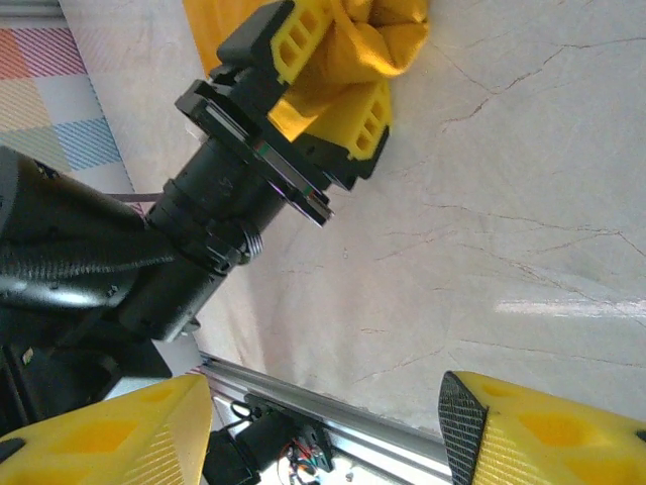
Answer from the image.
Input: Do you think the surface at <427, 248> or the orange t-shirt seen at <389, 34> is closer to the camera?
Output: orange t-shirt seen at <389, 34>
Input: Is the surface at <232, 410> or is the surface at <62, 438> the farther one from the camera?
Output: surface at <232, 410>
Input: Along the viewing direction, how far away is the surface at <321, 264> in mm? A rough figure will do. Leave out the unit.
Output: 361
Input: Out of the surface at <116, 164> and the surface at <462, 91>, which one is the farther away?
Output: surface at <116, 164>
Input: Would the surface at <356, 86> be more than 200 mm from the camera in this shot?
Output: yes
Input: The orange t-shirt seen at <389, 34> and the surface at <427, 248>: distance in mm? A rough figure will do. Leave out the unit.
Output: 131
